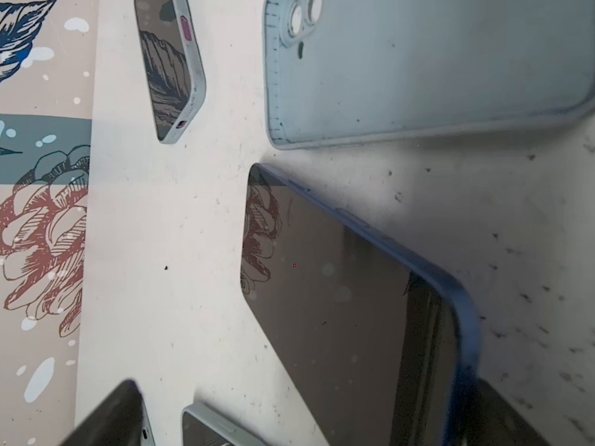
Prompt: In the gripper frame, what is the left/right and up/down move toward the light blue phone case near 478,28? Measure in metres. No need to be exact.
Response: right by 0.05 metres, up by 0.07 metres

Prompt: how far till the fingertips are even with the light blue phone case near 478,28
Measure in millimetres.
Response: 64 millimetres

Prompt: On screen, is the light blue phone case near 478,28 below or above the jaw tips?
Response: above

